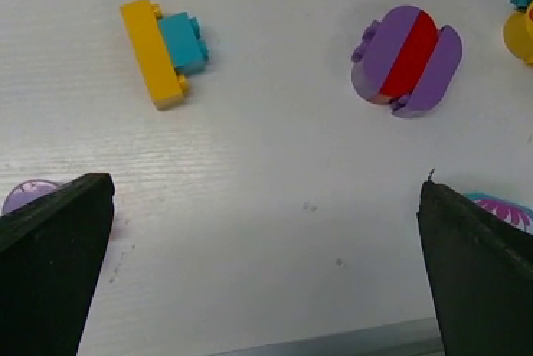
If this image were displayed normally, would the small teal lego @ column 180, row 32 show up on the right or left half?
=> left
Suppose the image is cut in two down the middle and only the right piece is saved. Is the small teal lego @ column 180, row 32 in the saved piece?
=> no
